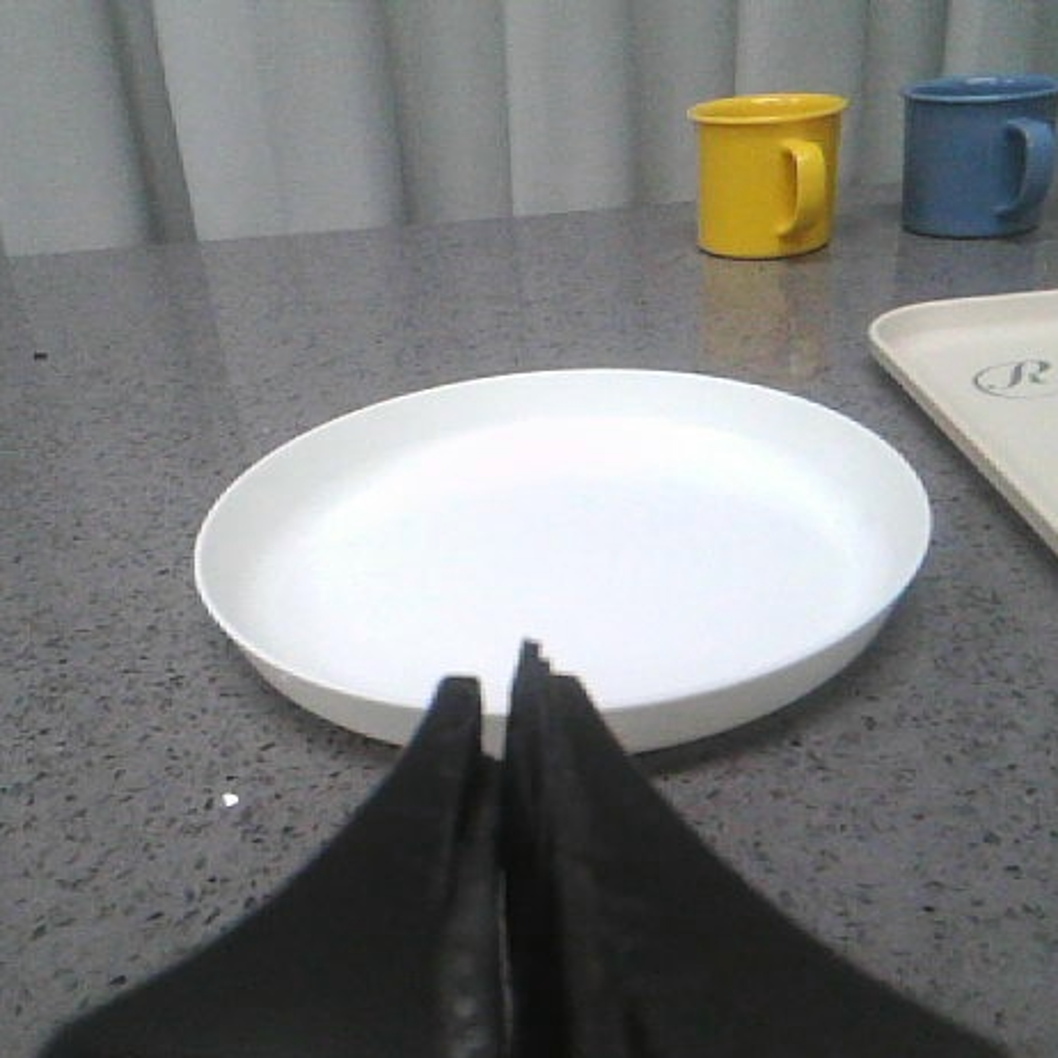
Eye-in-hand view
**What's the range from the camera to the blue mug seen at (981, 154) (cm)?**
Roughly 53.9 cm.

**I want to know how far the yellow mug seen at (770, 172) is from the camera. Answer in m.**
It's 0.536 m away.

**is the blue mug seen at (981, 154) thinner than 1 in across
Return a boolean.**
false

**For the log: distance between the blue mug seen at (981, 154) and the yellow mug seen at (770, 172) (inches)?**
My estimate is 4.0 in.

